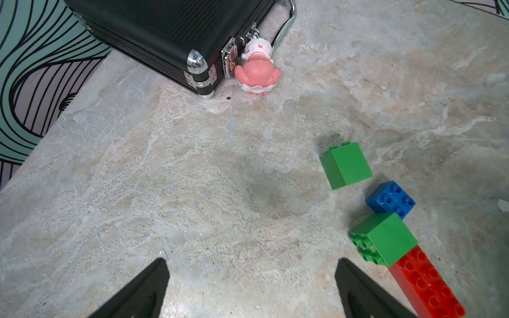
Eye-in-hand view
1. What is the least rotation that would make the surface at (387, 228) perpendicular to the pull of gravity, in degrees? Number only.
0
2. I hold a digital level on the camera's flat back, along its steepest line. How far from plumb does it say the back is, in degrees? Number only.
72
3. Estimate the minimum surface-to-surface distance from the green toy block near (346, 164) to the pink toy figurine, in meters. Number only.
0.099
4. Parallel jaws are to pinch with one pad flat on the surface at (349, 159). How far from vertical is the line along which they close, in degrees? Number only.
1
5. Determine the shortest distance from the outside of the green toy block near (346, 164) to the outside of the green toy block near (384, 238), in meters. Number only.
0.036
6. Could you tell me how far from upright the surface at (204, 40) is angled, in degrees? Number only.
83
